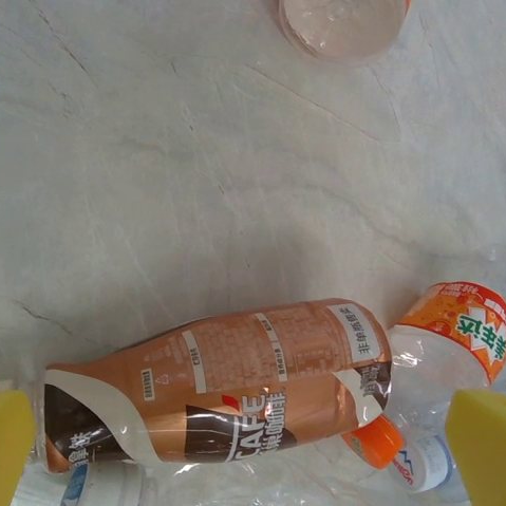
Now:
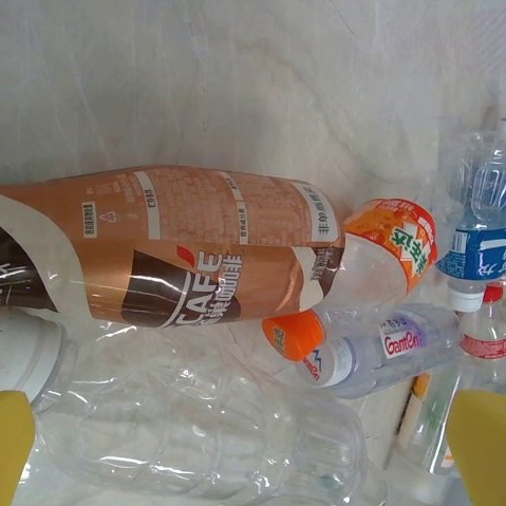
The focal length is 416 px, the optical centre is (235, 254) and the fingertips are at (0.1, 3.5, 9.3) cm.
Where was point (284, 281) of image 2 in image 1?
[333, 404]
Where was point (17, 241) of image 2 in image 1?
[94, 412]
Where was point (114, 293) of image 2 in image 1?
[175, 443]
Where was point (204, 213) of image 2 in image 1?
[242, 361]
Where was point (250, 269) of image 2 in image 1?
[295, 401]
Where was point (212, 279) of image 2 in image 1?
[259, 418]
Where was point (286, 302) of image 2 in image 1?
[343, 421]
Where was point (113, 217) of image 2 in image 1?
[166, 379]
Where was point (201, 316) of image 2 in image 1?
[257, 450]
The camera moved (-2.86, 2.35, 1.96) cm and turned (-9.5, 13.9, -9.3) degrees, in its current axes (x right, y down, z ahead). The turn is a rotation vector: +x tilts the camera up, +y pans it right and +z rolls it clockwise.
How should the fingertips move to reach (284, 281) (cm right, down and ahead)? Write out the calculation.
Match in image 1: (333, 404)
Lens distortion: small
Corrected for the turn = (333, 404) rotated by (9.5, -13.9, 9.3) degrees = (210, 333)
Disparity in x = 210 - 284 = -74 px
Pixels from centre = 210 - 235 = -25 px
Depth = (focal length * move right - pixels from centre * move ahead) / disparity = (416 * (-2.86) - (-25) * 1.96) / (-74) = (-1189.76 - (-49)) / (-74) = -1140.76 / (-74) = 15.4 cm
Right of the camera = (x - centre x) * depth / focal length = (284 - 235) * 15.4 / 416 = 1.8 cm
Down from the camera = (y - centre y) * depth / focal length = (281 - 254) * 15.4 / 416 = 1.0 cm
From the fingertips = (right, down, depth) - fingertips = (1.8, 1.0, 15.4) - (0.1, 3.5, 9.3) = (1.7, -2.5, 6.1) cm
Would closing now pinch that exact spot? no
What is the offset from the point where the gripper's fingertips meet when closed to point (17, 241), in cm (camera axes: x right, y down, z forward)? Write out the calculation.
Match in image 1: (94, 412)
Lens distortion: small
Corrected for the turn = (94, 412) rotated by (9.5, -13.9, 9.3) degrees = (-42, 317)
Disparity in y = 317 - 241 = 76 px
Pixels from centre = 317 - 254 = 63 px
Depth = (focal length * move down - pixels from centre * move ahead) / disparity = (416 * 2.35 - 63 * 1.96) / 76 = (977.6 - 123.48) / 76 = 854.12 / 76 = 11.2 cm
Right of the camera = (x - centre x) * depth / focal length = (17 - 235) * 11.2 / 416 = -5.9 cm
Down from the camera = (y - centre y) * depth / focal length = (241 - 254) * 11.2 / 416 = -0.3 cm
From the fingertips = (right, down, depth) - fingertips = (-5.9, -0.3, 11.2) - (0.1, 3.5, 9.3) = (-6.0, -3.8, 1.9) cm
Would closing now pinch that exact spot? no
